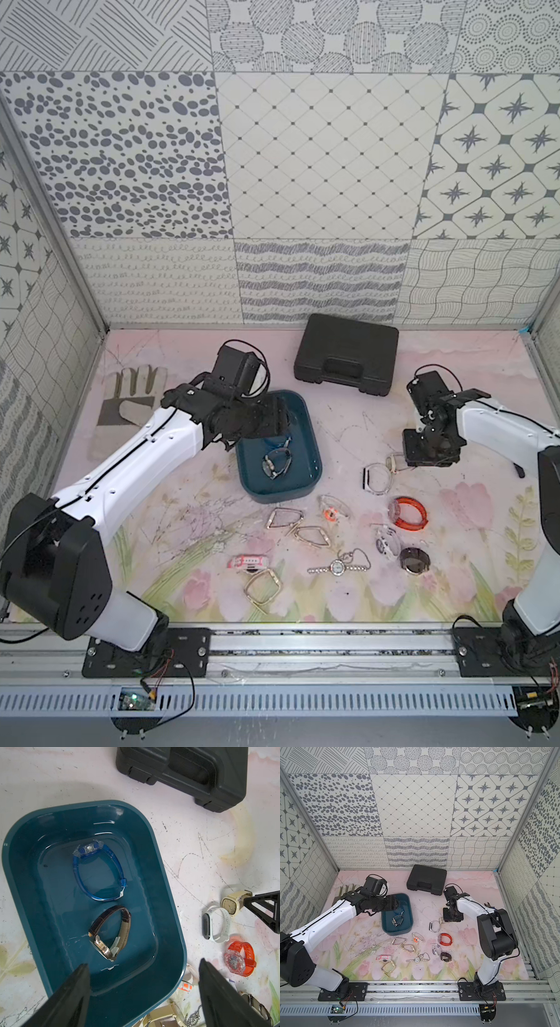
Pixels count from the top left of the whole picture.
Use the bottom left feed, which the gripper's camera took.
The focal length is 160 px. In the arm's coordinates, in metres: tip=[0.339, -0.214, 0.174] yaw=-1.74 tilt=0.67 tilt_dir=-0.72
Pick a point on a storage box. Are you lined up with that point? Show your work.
Storage box: at (26, 882)
Going straight down, the gripper lands at: (105, 928)
Error right in the image ≈ -0.092 m
Error up in the image ≈ 0.058 m
Image right, in the arm's axes = (cos(yaw), sin(yaw)) = (cos(-1.74), sin(-1.74)) = (-0.168, -0.986)
Image up, in the arm's axes = (-sin(yaw), cos(yaw)) = (0.986, -0.168)
Move = error right × image right + error up × image up = -0.092 × (-0.168, -0.986) + 0.058 × (0.986, -0.168) = (0.073, 0.081) m
Target = tip + move = (0.339, -0.214) + (0.073, 0.081) = (0.412, -0.133) m
Length of the move = √(0.073² + 0.081²) = 0.109 m
Lined up (within 0.02 m)? 0.109 ≥ 0.02, so no
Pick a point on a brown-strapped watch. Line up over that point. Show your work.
Brown-strapped watch: at (102, 947)
Going straight down, the gripper lands at: (105, 928)
Error right in the image ≈ -0.008 m
Error up in the image ≈ -0.018 m
Image right, in the arm's axes = (cos(yaw), sin(yaw)) = (cos(-1.74), sin(-1.74)) = (-0.168, -0.986)
Image up, in the arm's axes = (-sin(yaw), cos(yaw)) = (0.986, -0.168)
Move = error right × image right + error up × image up = -0.008 × (-0.168, -0.986) + (-0.018) × (0.986, -0.168) = (-0.016, 0.011) m
Target = tip + move = (0.339, -0.214) + (-0.016, 0.011) = (0.323, -0.203) m
Length of the move = √((-0.016)² + 0.011²) = 0.019 m
Lined up before the move (within 0.02 m)? 0.019 < 0.02, so yes
